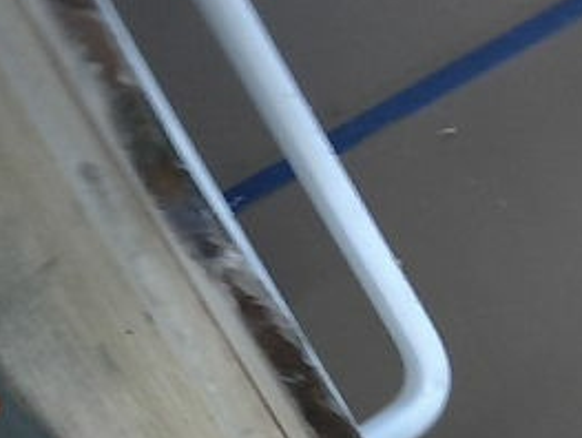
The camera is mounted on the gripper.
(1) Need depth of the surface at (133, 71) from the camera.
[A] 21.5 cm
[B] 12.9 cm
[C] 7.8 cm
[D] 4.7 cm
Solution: [A]
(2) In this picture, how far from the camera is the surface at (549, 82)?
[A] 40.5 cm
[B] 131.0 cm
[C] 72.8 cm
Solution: [A]
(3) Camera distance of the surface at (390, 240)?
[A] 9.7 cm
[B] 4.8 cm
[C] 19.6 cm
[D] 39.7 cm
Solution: [D]
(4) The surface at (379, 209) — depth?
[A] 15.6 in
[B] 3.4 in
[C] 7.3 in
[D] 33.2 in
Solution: [A]
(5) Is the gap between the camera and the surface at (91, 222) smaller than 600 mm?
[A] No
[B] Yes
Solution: [B]
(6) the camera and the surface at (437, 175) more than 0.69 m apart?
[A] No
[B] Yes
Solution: [A]
